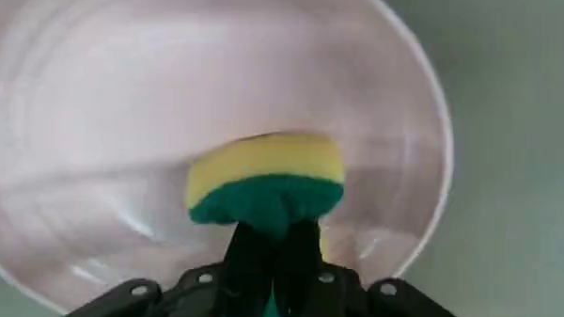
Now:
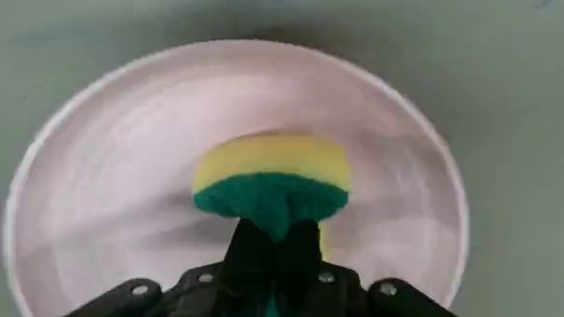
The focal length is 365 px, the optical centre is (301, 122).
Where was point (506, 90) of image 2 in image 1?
[521, 37]
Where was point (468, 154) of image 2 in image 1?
[464, 105]
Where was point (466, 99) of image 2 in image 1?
[474, 41]
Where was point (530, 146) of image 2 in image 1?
[533, 105]
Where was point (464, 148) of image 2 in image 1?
[461, 97]
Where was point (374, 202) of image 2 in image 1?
[353, 144]
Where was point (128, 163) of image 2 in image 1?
[77, 65]
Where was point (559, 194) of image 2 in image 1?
[551, 160]
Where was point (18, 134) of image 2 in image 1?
out of view
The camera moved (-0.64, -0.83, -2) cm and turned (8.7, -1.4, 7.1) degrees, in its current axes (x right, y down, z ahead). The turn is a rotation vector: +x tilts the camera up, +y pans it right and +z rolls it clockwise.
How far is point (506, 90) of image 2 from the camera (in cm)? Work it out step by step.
Match in image 1: (521, 37)
Lens distortion: small
Corrected for the turn = (521, 37) rotated by (-8.7, 1.4, -7.1) degrees = (518, 66)
Shift in y = 66 - 90 = -24 px
Pixels from centre = 66 - 122 = -56 px
Depth = (focal length · move down - pixels from centre · move ahead) / shift = (365 · (-0.83) - (-56) · (-2)) / (-24) = (-302.95 - 112) / (-24) = -414.95 / (-24) = 17.3 cm
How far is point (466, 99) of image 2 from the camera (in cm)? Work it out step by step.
Match in image 1: (474, 41)
Lens distortion: small
Corrected for the turn = (474, 41) rotated by (-8.7, 1.4, -7.1) degrees = (473, 76)
Shift in y = 76 - 99 = -23 px
Pixels from centre = 76 - 122 = -46 px
Depth = (focal length · move down - pixels from centre · move ahead) / shift = (365 · (-0.83) - (-46) · (-2)) / (-23) = (-302.95 - 92) / (-23) = -394.95 / (-23) = 17.2 cm
